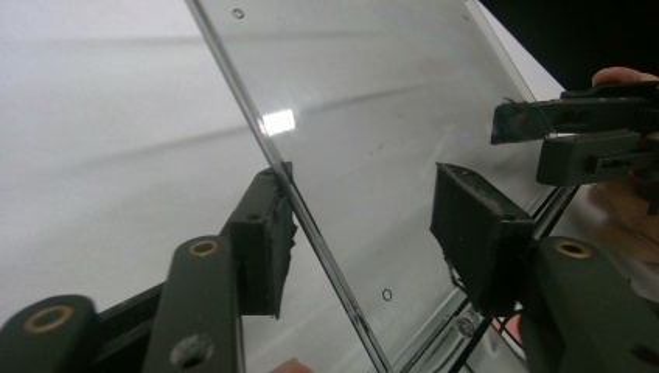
Question: Relative to the camera, is point [558, 94] nearer than point [131, 115]? Write 1 for yes and 0 for no.
Answer: 0

Question: Estimate the distance between the camera and point [95, 212]. Use cm. Leave out the unit.
Answer: 11.1

Question: Determine the additional camera distance of point [600, 92] over point [317, 344]. Use cm. Leave out the unit.
Answer: 8.9

Question: Is the gap between the camera and point [98, 120] smaller than 30 centimeters? Write 1 for yes and 0 for no.
Answer: 1

Question: Work out how far point [122, 177] is from the camera's viewpoint. Use cm. Leave out the unit.
Answer: 12.0

Question: Distance from point [317, 344] to point [122, 177], in cm? Leave out the unit.
Answer: 9.2

Question: Please estimate how far point [98, 120] lies from point [131, 115]. Use cm. Leave out the unit.
Answer: 1.2

Question: Please estimate how far point [600, 92] lies from point [95, 212]. Use cm. Leave out the unit.
Answer: 27.3

